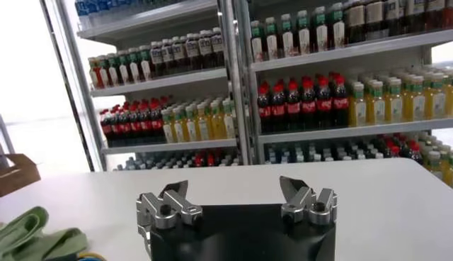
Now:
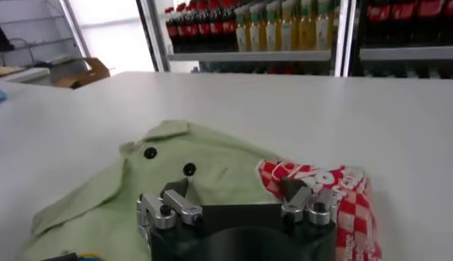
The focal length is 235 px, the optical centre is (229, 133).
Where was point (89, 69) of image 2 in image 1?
[11, 165]
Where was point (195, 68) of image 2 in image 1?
[131, 158]
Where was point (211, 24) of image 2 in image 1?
[142, 122]
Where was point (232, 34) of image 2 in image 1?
[160, 129]
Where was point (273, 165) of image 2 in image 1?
hidden
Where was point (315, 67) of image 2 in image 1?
[232, 149]
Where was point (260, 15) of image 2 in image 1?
[181, 115]
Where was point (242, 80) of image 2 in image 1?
[159, 175]
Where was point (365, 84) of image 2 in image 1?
[241, 171]
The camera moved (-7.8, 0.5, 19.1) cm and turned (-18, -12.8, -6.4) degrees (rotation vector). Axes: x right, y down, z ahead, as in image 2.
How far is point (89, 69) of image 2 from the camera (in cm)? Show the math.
Match in image 1: (11, 165)
Lens distortion: small
With the camera's turn undone = (11, 165) rotated by (18, 12.8, 6.4) degrees = (92, 72)
Disparity in x = 92 - 89 = 3 px, too small to triangulate
Estimated depth ≈ 279.7 cm
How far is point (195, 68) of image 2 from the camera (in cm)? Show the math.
Match in image 1: (131, 158)
Lens distortion: small
With the camera's turn undone = (131, 158) rotated by (18, 12.8, 6.4) degrees = (189, 76)
Disparity in y = 76 - 68 = 8 px, too small to triangulate
Estimated depth ≈ 151.0 cm
